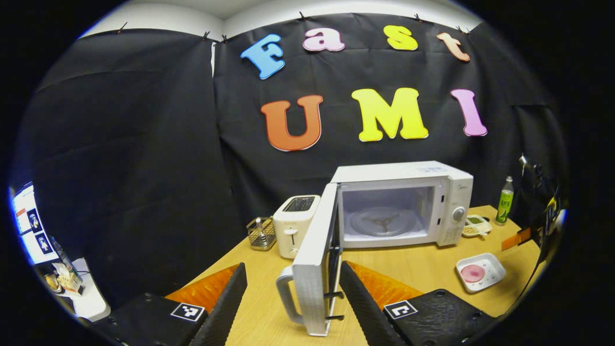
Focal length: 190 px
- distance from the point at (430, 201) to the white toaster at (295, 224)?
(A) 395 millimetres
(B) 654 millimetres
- (A) 395 millimetres
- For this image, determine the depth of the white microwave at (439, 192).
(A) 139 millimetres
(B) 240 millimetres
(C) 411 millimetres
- (C) 411 millimetres
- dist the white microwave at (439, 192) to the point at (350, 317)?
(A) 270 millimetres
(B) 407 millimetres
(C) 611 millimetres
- (B) 407 millimetres
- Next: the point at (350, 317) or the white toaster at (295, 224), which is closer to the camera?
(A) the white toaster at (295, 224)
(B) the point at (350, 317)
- (B) the point at (350, 317)
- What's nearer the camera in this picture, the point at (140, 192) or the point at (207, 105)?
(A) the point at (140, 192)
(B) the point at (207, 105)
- (A) the point at (140, 192)
